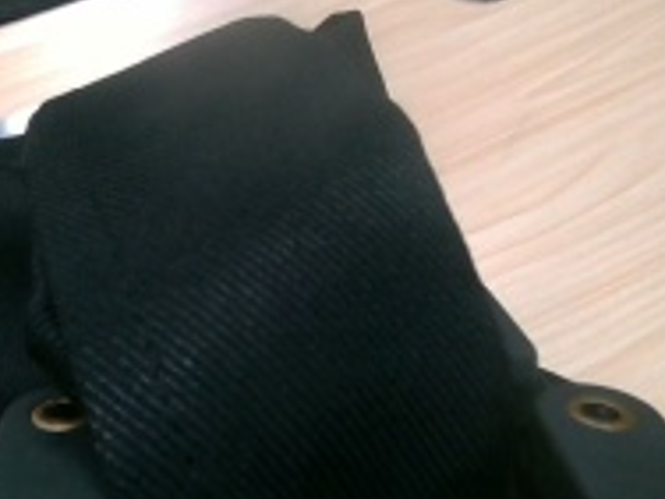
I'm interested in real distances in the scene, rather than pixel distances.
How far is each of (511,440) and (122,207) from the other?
0.152 feet

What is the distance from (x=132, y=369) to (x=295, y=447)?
0.016 m

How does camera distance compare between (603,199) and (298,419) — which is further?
(603,199)

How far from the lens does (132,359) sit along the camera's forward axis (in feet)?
0.223

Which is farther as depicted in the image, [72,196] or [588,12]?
[588,12]

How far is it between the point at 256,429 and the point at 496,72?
0.389m

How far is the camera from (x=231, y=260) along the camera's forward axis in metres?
0.076

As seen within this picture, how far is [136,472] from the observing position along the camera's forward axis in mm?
64

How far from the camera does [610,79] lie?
43.8 centimetres

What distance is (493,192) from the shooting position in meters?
0.386

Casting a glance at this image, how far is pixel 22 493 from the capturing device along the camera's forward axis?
0.063 meters

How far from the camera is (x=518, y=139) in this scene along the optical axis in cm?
40.6

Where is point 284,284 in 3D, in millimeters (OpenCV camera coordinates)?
(-5, 3, 75)

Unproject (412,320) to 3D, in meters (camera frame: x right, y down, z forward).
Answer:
(0.007, 0.007, 0.078)

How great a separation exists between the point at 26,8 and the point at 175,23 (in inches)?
40.26

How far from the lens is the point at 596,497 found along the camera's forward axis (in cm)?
6.7

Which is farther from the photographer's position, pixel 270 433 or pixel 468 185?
pixel 468 185

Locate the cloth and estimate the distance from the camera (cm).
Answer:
(245, 277), 7.4 cm
